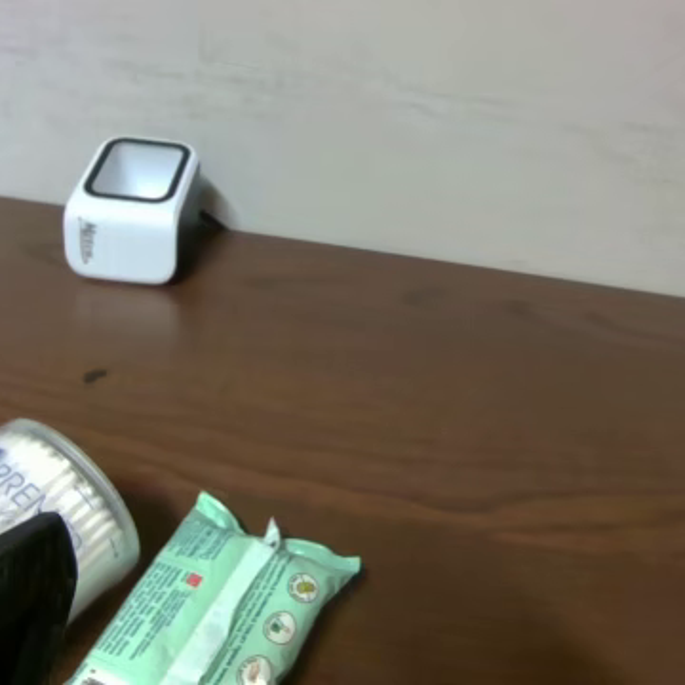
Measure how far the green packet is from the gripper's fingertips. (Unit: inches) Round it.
6
